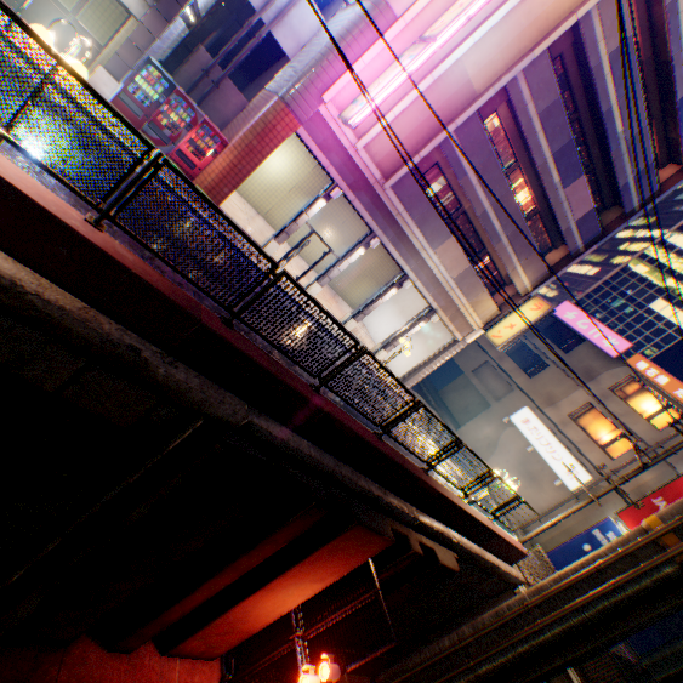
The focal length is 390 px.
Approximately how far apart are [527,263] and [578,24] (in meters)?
9.63

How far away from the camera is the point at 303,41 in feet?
53.9

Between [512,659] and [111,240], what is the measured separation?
52.2 feet

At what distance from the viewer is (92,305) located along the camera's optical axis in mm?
5068

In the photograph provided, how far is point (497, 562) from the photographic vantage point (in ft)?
44.6

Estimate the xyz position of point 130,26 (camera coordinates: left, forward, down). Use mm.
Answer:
(6290, 11221, -9410)

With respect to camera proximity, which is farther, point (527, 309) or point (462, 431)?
point (462, 431)

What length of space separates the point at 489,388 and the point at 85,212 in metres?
29.8

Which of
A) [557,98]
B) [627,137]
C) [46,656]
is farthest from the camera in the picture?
[627,137]

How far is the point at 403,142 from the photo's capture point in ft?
49.6

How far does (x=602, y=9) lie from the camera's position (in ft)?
46.4

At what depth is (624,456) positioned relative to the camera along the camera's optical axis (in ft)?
76.6

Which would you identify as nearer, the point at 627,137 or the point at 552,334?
the point at 627,137

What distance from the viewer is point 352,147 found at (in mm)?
14630

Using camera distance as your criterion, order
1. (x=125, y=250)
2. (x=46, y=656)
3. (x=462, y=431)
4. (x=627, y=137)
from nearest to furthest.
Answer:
(x=125, y=250), (x=46, y=656), (x=627, y=137), (x=462, y=431)

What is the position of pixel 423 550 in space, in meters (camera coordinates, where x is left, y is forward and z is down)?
(-2.18, 10.47, 5.52)

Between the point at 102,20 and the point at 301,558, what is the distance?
18090mm

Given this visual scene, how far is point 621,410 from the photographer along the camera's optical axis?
2471 cm

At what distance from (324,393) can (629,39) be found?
17.9 m

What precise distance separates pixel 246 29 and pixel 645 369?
2878 cm

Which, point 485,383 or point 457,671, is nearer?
point 457,671

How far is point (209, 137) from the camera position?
46.2 ft

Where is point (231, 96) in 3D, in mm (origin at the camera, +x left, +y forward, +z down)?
(4890, 16844, -10864)
